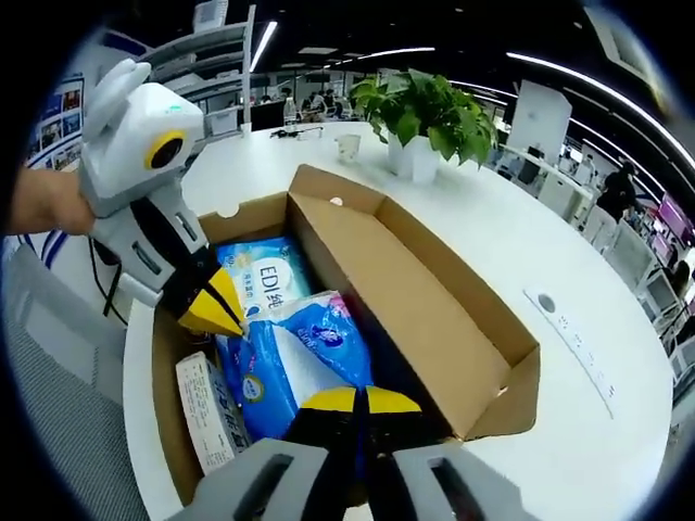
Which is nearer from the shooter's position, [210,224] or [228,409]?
[228,409]

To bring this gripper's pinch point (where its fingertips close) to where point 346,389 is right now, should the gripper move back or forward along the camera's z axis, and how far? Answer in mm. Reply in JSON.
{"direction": "back", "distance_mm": 23}

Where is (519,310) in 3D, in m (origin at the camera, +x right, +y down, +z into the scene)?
(0.230, 0.046, 0.266)

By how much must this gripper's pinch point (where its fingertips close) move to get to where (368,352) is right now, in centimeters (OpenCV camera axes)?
(-0.5, -1.0, 1.0)

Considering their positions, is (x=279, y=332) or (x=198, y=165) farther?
(x=198, y=165)

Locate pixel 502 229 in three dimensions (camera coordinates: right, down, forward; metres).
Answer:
(0.317, -0.109, 0.426)

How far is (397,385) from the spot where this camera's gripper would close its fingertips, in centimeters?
1.7

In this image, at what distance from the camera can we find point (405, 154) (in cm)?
49.8

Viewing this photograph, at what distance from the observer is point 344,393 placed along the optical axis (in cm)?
9.9

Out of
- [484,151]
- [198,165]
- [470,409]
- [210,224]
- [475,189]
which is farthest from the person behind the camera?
[198,165]

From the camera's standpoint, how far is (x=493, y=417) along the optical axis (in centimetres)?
9.8

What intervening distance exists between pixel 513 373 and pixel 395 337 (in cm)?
13.6

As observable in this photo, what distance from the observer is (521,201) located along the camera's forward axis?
60.1 cm

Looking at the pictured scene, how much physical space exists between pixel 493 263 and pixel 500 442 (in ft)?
0.913

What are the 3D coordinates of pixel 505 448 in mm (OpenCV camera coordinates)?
(143, 165, 141)

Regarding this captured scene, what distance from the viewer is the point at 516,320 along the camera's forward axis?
195 mm

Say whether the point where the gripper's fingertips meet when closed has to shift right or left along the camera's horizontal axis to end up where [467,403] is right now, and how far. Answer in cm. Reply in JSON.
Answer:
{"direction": "right", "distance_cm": 5.5}

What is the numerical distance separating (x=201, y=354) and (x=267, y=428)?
0.076 m

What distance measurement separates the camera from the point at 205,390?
115mm

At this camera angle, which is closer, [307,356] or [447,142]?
[307,356]

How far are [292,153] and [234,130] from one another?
1.471m

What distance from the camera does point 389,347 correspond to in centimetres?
13.3

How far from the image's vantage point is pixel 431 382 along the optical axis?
11.5 centimetres

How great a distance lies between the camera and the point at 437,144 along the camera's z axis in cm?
40.7

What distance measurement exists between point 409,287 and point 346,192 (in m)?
0.172

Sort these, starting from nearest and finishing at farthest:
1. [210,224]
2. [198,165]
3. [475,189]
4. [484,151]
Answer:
[210,224] → [484,151] → [475,189] → [198,165]

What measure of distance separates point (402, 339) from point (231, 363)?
13.8 centimetres
